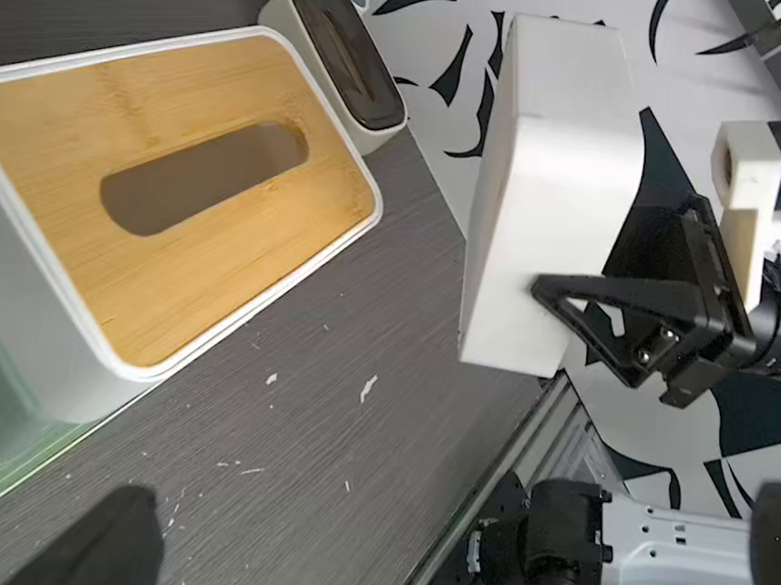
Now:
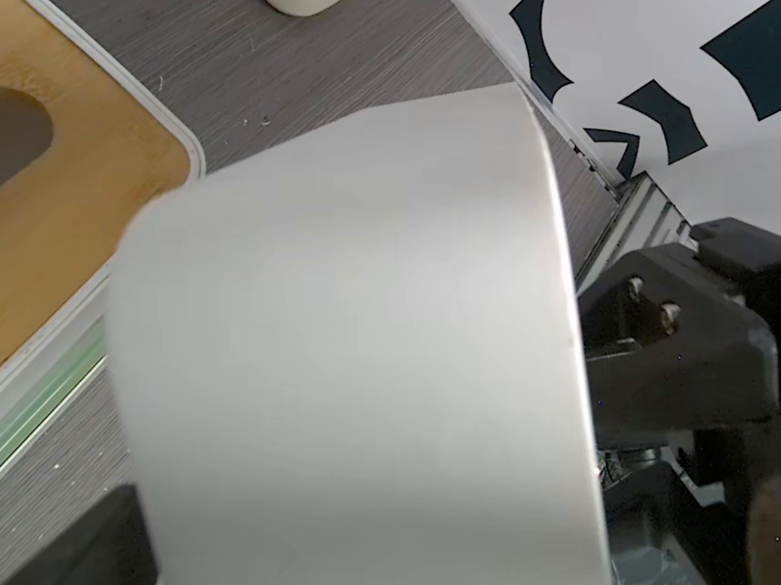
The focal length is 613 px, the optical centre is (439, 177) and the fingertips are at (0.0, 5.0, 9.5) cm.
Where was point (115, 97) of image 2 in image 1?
[338, 145]
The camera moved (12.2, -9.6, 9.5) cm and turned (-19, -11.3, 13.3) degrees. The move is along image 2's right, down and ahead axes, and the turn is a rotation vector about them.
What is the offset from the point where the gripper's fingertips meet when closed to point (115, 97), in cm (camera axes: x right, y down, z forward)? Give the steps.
Same point in image 1: (338, 145)
Lens distortion: small
Without the rotation = (338, 145) rotated by (19, 11.3, -13.3) degrees = (427, -55)
Disparity in x = 427 − 115 = 312 px
Pixels from centre = 427 − 439 = -12 px
Depth = (focal length × move right − pixels from centre × move ahead) ÷ disparity = (613 × 12.2 − (-12) × 9.5) ÷ 312 = (7478.6 − (-114)) ÷ 312 = 7592.6 ÷ 312 = 24.3 cm
Right of the camera ≈ -12.9 cm
Down from the camera ≈ -3.0 cm
From the fingertips = (right, down, depth) − fingertips = (-12.9, -3.0, 24.3) − (0.0, 5.0, 9.5) = (-12.9, -8.0, 14.8) cm
Between the fingers? no
